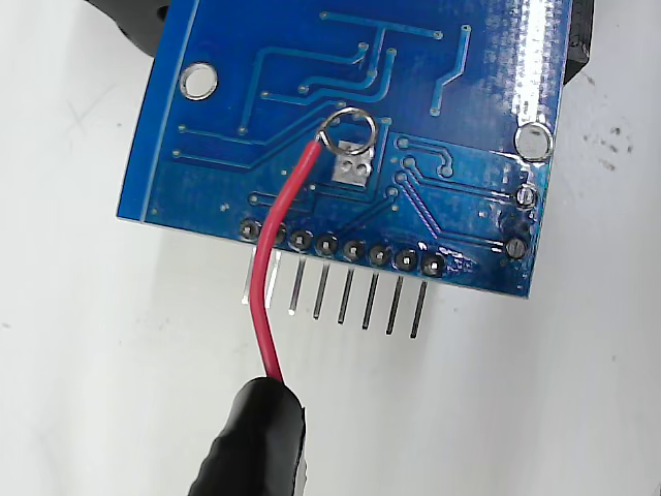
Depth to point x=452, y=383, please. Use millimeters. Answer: The camera is 223 mm from point x=452, y=383.
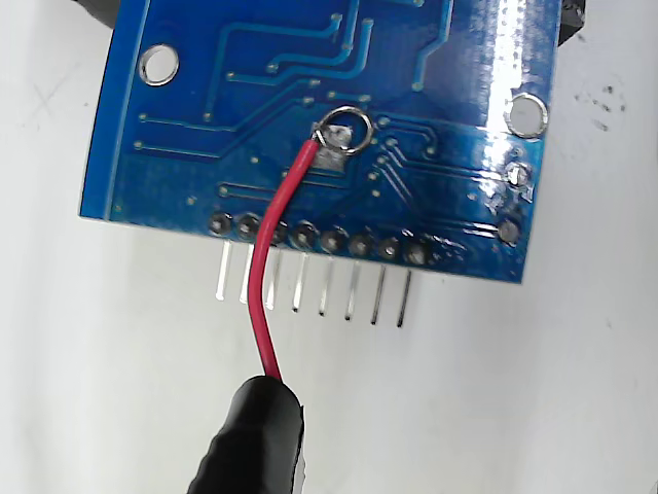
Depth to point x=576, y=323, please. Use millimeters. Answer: The camera is 213 mm from point x=576, y=323.
